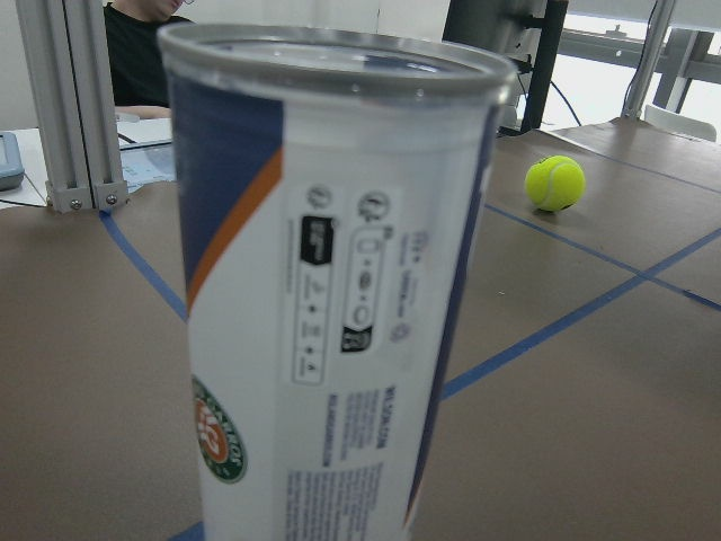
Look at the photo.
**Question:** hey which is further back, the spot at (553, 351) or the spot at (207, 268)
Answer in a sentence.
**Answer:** The spot at (553, 351) lies farther out.

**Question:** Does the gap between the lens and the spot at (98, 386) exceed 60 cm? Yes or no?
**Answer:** No

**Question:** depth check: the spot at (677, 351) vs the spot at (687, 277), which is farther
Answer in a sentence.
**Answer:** The spot at (687, 277) sits farther back.

